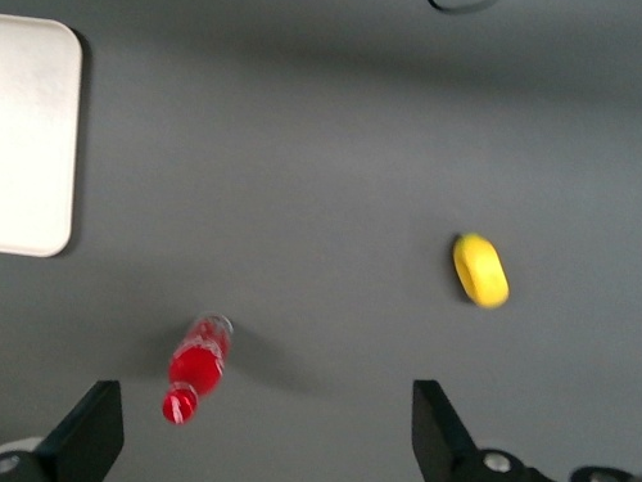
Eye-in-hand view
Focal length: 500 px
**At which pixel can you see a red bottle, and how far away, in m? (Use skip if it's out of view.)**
[197, 368], 0.468 m

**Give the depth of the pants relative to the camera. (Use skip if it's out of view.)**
skip

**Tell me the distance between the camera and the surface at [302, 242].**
About 0.593 m

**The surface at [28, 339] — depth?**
About 0.590 m

